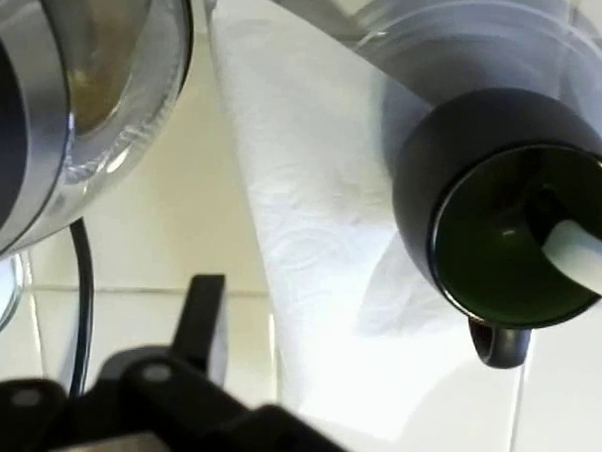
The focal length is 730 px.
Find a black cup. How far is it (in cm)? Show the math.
Position in the image: (536, 189)
Edge pixels: (442, 105), (584, 310)
Apparent size = sqrt((584 - 442)^2 + (310 - 105)^2) = 249 px
True size: about 12.0 cm
Distance = focal length * true size / apparent size = 730 * 12.0 / 249 = 35.2 cm
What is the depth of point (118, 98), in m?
0.344
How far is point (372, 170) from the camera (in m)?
0.409
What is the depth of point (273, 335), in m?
0.467
